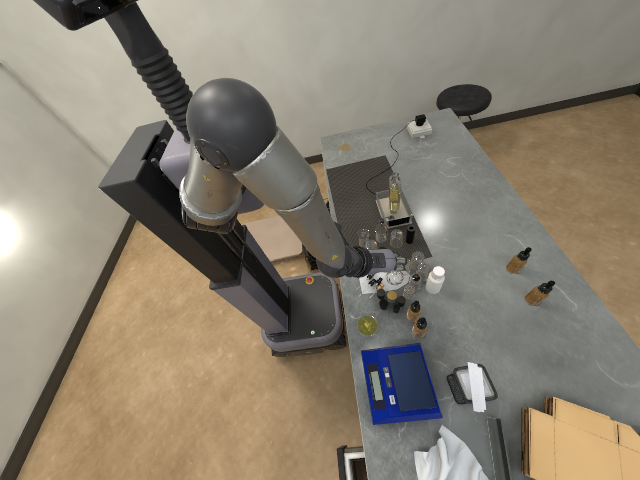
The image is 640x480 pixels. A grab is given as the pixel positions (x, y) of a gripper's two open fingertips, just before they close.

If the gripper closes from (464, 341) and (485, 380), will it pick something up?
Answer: No

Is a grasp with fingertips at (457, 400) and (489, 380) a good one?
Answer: Yes

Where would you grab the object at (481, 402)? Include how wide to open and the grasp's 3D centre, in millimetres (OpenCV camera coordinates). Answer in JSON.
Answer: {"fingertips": [[452, 390], [489, 379]], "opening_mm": 84, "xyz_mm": [341, 327, 572]}

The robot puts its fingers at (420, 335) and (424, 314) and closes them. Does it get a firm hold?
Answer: Yes

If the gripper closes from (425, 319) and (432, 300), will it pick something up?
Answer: No

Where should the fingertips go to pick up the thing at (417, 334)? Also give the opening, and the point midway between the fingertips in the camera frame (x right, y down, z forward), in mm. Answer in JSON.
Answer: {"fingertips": [[411, 316], [432, 333]], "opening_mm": 62, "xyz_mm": [260, 217, 650]}

